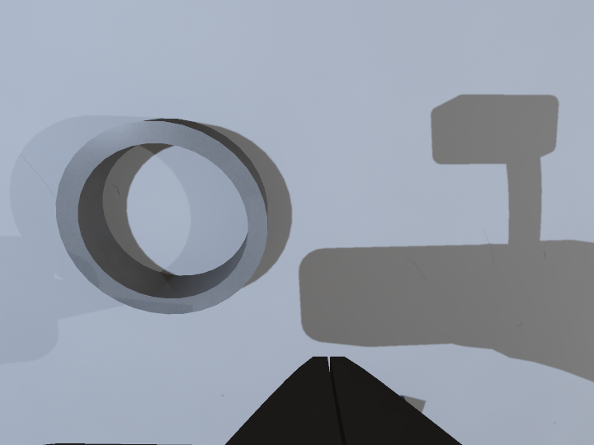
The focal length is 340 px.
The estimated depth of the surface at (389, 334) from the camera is 22cm.
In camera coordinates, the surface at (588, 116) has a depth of 18cm.
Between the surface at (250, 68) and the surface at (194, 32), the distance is 3cm.
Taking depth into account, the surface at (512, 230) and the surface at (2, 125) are 27cm apart.
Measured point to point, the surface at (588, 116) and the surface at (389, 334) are 16cm apart.
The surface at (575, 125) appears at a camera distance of 18cm.
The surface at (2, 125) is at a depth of 16cm.
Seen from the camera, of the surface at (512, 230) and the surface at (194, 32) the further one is the surface at (512, 230).
